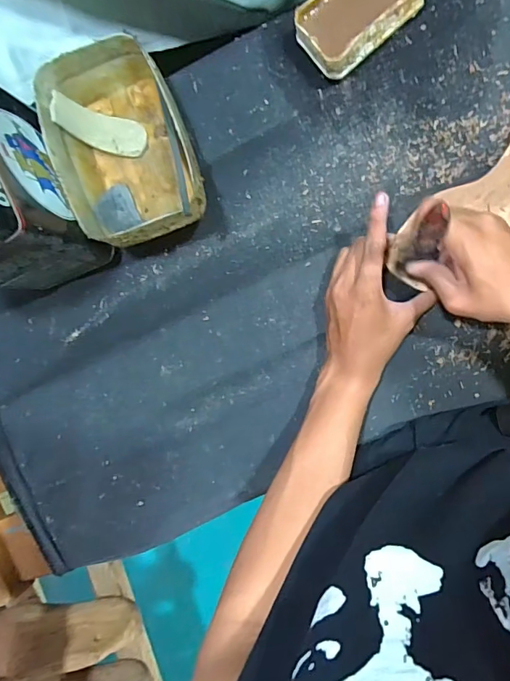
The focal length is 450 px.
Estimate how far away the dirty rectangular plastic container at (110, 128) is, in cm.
45.8
